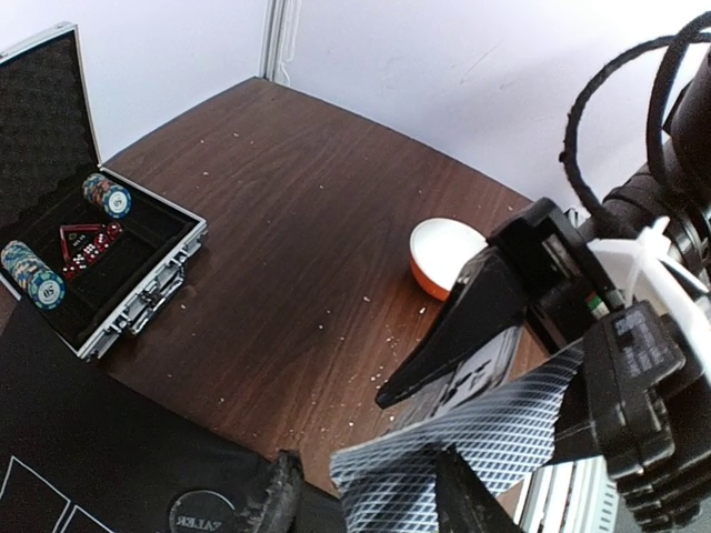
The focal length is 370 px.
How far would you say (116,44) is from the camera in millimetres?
370

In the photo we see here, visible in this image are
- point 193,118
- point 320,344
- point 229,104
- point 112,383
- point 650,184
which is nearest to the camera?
point 650,184

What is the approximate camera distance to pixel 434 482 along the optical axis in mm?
92

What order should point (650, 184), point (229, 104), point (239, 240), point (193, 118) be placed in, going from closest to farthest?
1. point (650, 184)
2. point (239, 240)
3. point (193, 118)
4. point (229, 104)

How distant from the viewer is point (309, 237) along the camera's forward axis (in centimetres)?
46.7

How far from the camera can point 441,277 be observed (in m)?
0.467

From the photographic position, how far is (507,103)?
605 millimetres

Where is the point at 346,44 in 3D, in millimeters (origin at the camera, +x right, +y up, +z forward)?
(-40, 473, 660)

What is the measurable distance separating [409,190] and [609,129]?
1.294 ft

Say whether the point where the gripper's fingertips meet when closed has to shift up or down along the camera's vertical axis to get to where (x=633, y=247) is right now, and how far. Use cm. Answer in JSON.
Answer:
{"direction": "up", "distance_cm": 6.1}

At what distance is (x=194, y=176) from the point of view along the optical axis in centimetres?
48.6

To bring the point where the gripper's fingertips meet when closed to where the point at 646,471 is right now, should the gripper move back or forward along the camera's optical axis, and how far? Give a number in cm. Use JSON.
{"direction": "back", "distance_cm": 4.9}

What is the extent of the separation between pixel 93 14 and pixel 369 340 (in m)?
0.544

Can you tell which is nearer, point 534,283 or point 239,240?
point 534,283

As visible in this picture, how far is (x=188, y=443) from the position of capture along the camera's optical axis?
0.887ft

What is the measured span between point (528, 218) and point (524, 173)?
0.643 metres

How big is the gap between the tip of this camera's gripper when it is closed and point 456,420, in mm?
27

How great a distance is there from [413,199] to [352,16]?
404 mm

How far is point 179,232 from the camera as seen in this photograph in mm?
369

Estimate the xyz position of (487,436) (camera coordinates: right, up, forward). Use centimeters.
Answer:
(3.3, -4.3, 9.1)

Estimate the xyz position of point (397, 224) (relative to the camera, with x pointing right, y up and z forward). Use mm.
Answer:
(44, 74, 521)

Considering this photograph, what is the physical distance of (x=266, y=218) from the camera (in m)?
0.469

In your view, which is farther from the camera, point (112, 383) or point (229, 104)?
point (229, 104)

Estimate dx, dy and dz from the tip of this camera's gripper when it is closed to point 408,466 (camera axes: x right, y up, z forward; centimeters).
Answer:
(1.1, -0.2, 0.4)

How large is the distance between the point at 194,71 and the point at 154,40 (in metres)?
0.123

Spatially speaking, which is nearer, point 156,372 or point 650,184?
point 650,184

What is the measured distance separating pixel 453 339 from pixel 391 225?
0.397 m
